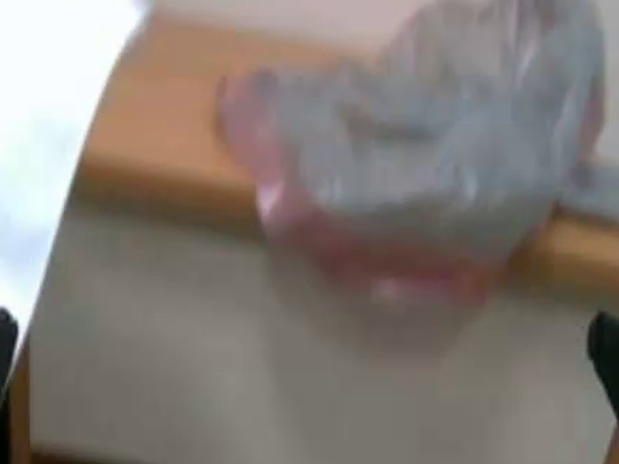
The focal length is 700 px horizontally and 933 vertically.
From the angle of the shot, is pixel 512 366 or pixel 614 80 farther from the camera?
pixel 614 80

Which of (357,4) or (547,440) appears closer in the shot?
(547,440)

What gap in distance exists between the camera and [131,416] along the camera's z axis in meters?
0.416

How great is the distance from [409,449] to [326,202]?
6.09 inches

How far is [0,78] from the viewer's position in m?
0.138

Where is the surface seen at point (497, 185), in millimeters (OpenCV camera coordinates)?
(85, -15, 333)

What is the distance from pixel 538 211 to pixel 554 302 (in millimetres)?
75

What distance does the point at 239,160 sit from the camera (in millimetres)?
386

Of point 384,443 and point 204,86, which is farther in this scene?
point 204,86

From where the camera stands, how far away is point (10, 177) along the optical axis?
138 millimetres

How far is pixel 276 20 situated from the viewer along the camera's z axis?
0.687m

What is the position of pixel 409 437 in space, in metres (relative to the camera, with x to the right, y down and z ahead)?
(0.060, 0.094, 0.422)

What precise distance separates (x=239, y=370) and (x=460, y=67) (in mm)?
206

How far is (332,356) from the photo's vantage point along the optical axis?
1.330 ft

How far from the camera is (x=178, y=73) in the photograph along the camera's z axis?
0.513 metres

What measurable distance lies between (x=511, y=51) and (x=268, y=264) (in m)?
0.180

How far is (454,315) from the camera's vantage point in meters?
0.399

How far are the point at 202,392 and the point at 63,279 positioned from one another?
0.096 meters

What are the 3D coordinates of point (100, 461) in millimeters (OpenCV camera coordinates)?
(-134, 111, 427)

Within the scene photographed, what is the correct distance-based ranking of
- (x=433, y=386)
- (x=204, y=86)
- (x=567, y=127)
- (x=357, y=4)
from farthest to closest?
1. (x=357, y=4)
2. (x=204, y=86)
3. (x=433, y=386)
4. (x=567, y=127)

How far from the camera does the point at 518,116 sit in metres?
0.371

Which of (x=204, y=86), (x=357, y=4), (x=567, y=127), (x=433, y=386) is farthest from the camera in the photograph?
(x=357, y=4)

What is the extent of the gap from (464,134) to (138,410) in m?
0.223
